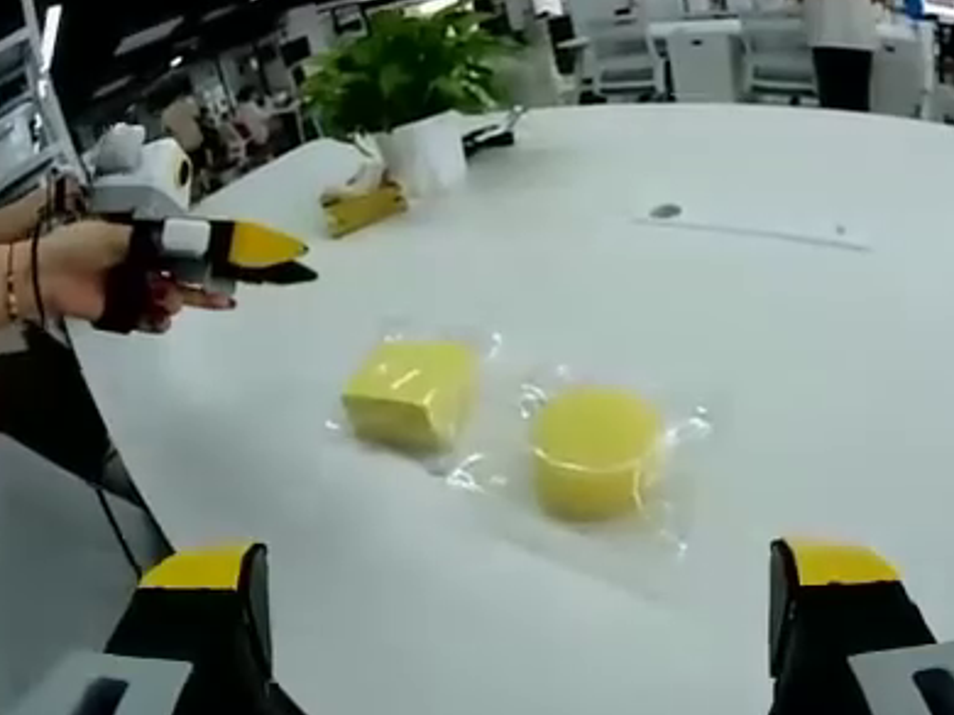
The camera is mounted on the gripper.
- Estimate the distance that separates the plant at (419, 67) and the square yellow block at (407, 397). I need it in meters.
- Looks like 0.593 m.
- need width of the square yellow block at (407, 397)
I need it in meters.
- 0.099 m, roughly.
- Out of the plant and the square yellow block at (407, 397), which one is the farther away?
- The farther one is the plant.
